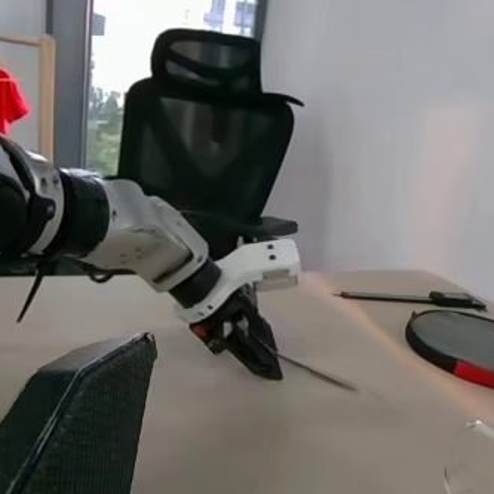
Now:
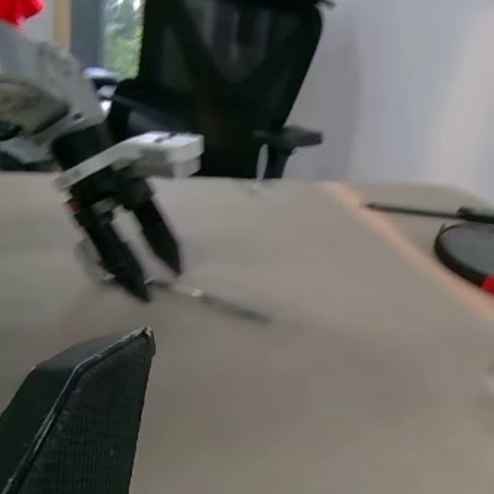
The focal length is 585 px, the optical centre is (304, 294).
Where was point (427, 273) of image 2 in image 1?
[400, 361]
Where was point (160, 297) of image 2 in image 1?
hidden
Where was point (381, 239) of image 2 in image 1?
[351, 331]
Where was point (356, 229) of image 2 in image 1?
[326, 321]
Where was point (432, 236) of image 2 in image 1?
[404, 323]
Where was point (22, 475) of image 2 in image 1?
on the gripper
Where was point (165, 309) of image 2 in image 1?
hidden
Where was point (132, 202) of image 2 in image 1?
moved
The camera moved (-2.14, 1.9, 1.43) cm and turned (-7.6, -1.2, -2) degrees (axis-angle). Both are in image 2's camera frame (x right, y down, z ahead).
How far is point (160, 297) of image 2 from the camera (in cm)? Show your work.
Match in image 1: hidden, so can't triangulate
Depth by eye ≈ 47.6 cm
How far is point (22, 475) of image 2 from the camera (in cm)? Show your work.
Match in image 1: it moves with the camera, so can't triangulate
Depth by eye ≈ 6.0 cm
